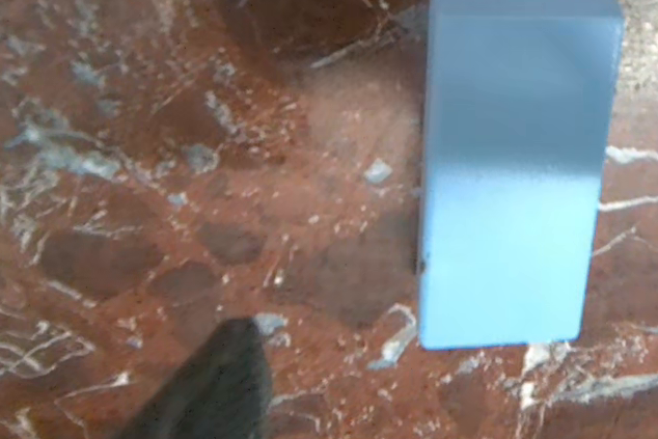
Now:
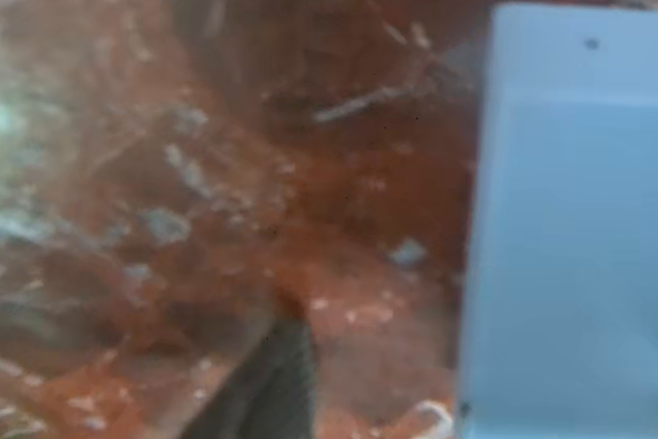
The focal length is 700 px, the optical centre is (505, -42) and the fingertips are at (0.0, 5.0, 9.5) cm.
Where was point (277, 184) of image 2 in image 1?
[284, 119]
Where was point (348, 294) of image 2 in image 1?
[334, 209]
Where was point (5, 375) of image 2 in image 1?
[68, 300]
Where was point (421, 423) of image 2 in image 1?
[393, 325]
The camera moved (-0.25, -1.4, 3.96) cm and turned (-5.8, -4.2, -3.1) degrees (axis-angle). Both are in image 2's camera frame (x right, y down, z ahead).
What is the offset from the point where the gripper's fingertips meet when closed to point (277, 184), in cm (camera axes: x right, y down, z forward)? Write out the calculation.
Match in image 1: (284, 119)
Lens distortion: small
With the camera's turn undone = (284, 119) rotated by (5.8, 4.2, 3.1) degrees = (336, 33)
Shift in y = 33 - 184 = -151 px
Pixels from centre = 33 - (-42) = 75 px
Depth = (focal length * move down - pixels from centre * move ahead) / shift = (700 * (-1.4) - 75 * 3.96) / (-151) = (-980 - 297) / (-151) = -1277 / (-151) = 8.5 cm
Right of the camera = (x - centre x) * depth / focal length = (277 - 505) * 8.5 / 700 = -2.8 cm
Down from the camera = (y - centre y) * depth / focal length = (184 - (-42)) * 8.5 / 700 = 2.7 cm
From the fingertips = (right, down, depth) - fingertips = (-2.8, 2.7, 8.5) - (0.0, 5.0, 9.5) = (-2.8, -2.3, -1.0) cm
Between the fingers? no
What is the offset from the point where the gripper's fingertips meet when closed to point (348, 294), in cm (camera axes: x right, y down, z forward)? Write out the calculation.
Match in image 1: (334, 209)
Lens distortion: small
With the camera's turn undone = (334, 209) rotated by (5.8, 4.2, 3.1) degrees = (381, 121)
Shift in y = 121 - 294 = -173 px
Pixels from centre = 121 - (-42) = 163 px
Depth = (focal length * move down - pixels from centre * move ahead) / shift = (700 * (-1.4) - 163 * 3.96) / (-173) = (-980 - 645.48) / (-173) = -1625.48 / (-173) = 9.4 cm
Right of the camera ~ -2.1 cm
Down from the camera ~ 4.2 cm
From the fingertips = (right, down, depth) - fingertips = (-2.1, 4.2, 9.4) - (0.0, 5.0, 9.5) = (-2.1, -0.8, -0.1) cm
Between the fingers? maybe
